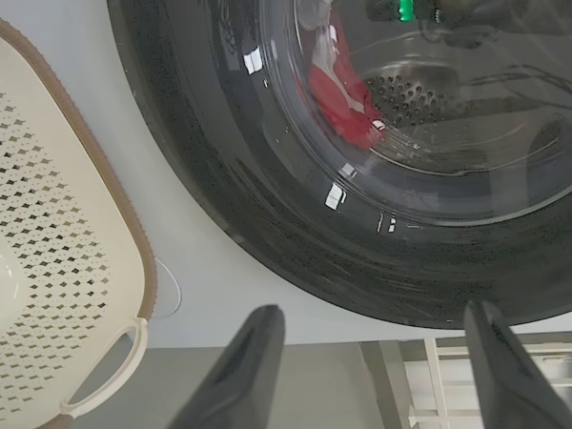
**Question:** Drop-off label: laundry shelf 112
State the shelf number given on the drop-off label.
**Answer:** The drop-off label gives shelf number 112.

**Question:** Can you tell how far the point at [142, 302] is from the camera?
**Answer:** 20.3 in

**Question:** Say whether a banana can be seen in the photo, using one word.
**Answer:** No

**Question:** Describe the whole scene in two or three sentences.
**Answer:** A front-loading washing machine with a dark-rimmed round glass door fills much of the view, and something red is visible through the glass. A cream perforated plastic basket with a tan rim stands at the left. Two dark, blurry gripper fingers reach in from the bottom edge.

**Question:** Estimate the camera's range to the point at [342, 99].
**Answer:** 17.8 in

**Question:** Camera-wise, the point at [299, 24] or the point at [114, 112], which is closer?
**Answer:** the point at [299, 24]

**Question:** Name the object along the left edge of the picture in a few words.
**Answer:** A cream perforated plastic basket

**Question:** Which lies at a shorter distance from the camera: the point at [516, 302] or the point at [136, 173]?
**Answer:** the point at [516, 302]

